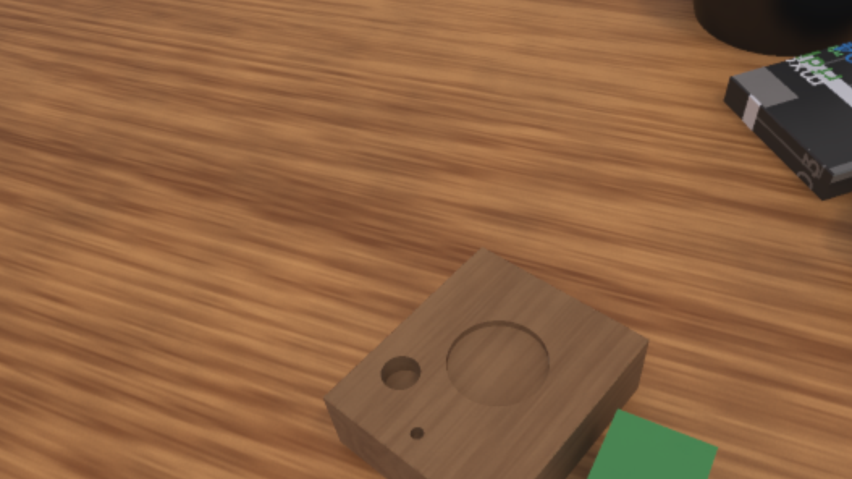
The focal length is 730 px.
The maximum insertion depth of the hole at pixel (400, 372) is 0.9 centimeters.
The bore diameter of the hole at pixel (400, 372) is 1.4 centimeters.
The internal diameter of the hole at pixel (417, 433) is 0.5 centimeters.
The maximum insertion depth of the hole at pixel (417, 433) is 0.5 centimeters.
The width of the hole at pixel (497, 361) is 3.6 centimeters.
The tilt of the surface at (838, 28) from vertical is 13 deg.
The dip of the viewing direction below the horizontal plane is 46 deg.
